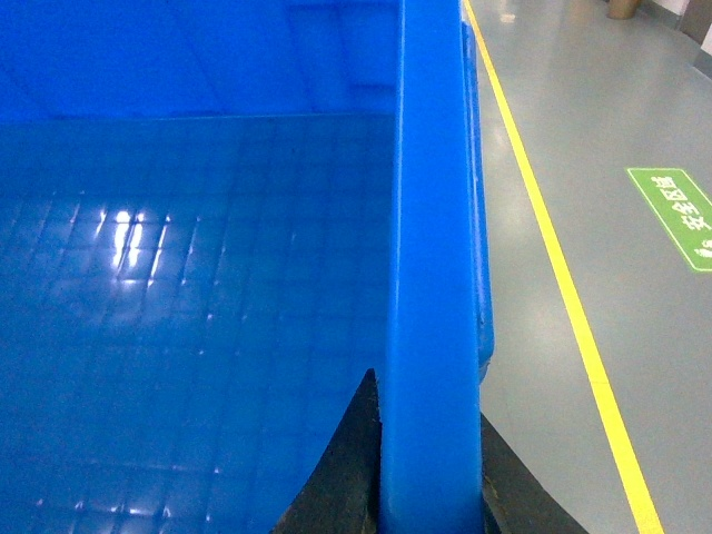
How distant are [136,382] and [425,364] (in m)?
0.221

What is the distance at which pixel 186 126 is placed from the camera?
1.023 ft

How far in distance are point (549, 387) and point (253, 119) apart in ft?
4.030

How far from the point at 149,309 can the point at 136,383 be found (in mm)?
43

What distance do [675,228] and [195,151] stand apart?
6.438 feet

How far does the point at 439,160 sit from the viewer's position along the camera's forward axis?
0.088 m

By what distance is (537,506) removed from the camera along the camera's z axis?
0.062m

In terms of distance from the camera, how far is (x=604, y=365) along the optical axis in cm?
137.4

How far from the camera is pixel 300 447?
220 millimetres

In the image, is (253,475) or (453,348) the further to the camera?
(253,475)

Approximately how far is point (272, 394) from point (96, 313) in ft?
0.400

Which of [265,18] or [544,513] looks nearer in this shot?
[544,513]

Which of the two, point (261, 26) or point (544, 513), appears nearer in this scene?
point (544, 513)

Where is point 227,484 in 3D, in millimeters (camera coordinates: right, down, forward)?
(-66, 101, 216)

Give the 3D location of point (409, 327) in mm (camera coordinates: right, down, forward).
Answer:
(8, 9, 75)

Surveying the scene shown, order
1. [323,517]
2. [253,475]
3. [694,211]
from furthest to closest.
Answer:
1. [694,211]
2. [253,475]
3. [323,517]

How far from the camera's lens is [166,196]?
0.292 m

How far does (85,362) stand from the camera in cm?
25.1

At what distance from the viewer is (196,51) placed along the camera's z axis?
25.7 cm

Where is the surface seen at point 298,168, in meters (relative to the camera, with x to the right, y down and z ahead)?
(-0.042, -0.069, 0.289)

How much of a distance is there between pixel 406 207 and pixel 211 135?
263mm

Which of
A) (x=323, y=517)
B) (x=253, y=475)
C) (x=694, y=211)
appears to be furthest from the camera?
(x=694, y=211)

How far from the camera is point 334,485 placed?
0.065 meters
